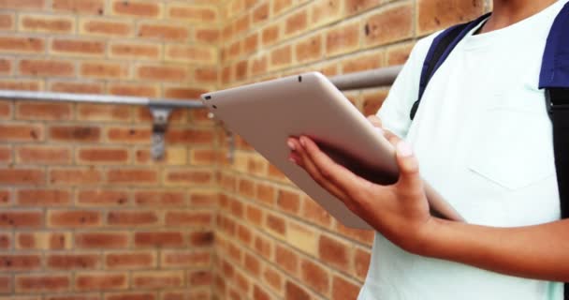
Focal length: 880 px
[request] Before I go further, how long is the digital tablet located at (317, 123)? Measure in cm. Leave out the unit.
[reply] 25.6
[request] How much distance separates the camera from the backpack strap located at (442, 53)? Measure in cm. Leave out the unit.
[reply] 87.1
